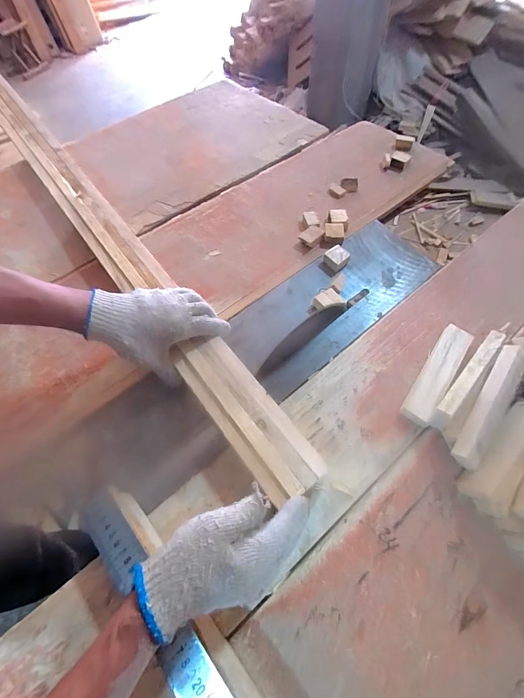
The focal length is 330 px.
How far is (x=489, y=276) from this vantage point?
1.756 ft

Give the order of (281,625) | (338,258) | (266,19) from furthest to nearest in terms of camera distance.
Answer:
(266,19), (338,258), (281,625)

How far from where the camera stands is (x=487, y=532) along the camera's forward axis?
1.186 ft

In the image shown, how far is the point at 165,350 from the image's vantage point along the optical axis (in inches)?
16.49

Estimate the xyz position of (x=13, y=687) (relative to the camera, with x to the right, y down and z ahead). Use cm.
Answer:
(-23.5, 32.0, 31.0)

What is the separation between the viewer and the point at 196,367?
0.42 metres

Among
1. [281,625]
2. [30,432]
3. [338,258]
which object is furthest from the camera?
[338,258]

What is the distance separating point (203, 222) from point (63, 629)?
1.996 ft

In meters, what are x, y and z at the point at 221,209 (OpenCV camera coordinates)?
(-0.080, -0.274, 0.643)

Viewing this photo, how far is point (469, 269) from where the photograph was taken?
0.54m

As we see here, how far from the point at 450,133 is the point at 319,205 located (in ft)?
5.43

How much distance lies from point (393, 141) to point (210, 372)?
68.7 cm

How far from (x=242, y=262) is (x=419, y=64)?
1890 millimetres

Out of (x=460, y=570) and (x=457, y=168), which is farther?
(x=457, y=168)

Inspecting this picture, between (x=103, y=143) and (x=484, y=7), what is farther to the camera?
(x=484, y=7)

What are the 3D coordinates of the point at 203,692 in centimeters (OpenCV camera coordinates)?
(-4.9, 28.9, 27.6)

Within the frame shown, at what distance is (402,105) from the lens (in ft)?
5.78

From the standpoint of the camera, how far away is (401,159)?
2.240 ft

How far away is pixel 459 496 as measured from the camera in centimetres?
37.7

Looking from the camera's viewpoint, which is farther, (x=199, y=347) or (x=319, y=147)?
(x=319, y=147)

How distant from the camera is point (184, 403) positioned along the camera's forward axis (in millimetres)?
449

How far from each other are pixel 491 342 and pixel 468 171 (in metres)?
1.78
